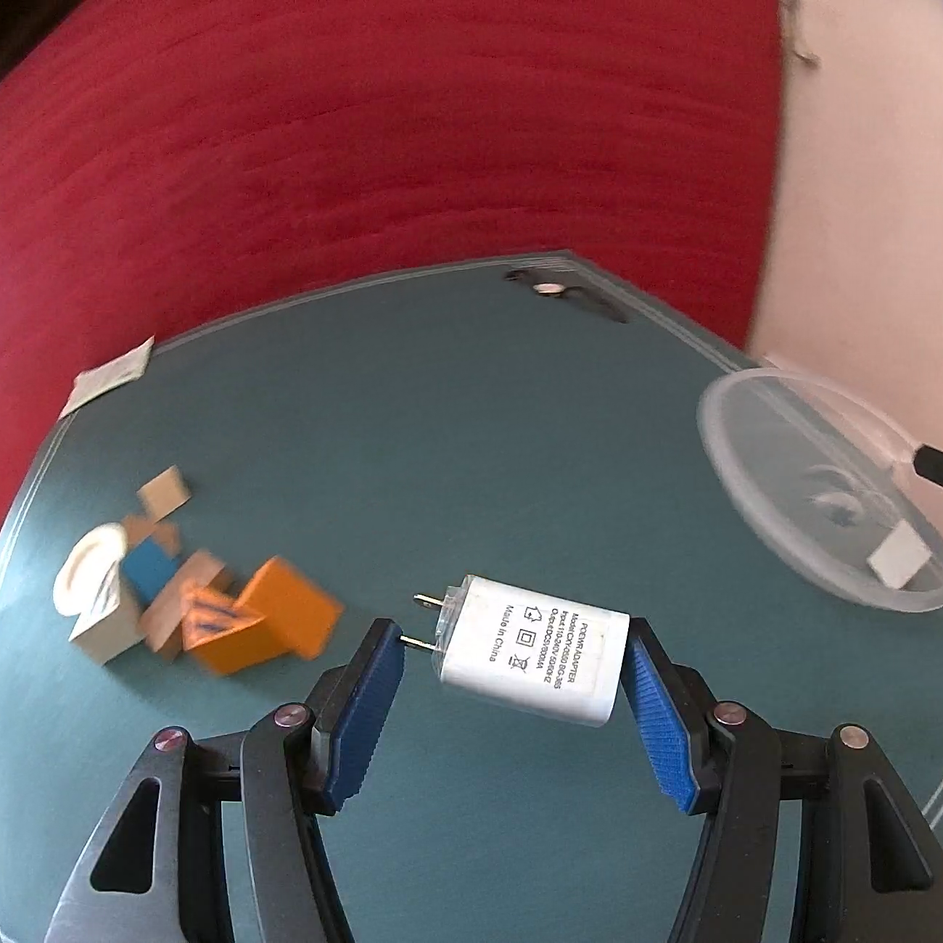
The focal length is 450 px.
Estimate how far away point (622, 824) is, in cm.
13.7
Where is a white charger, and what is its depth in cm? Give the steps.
Pixel: (525, 650)
Opposite edges: (436, 627), (620, 673)
Size in pixels = sqrt((620 - 436)^2 + (673 - 627)^2) = 190 px
Real size: about 4.5 cm
Depth = focal length * real size / size in pixels = 450 * 4.5 / 190 = 10.7 cm
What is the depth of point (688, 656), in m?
0.186
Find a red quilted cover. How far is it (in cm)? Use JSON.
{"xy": [408, 165], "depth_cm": 45.6}
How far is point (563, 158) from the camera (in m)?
0.512
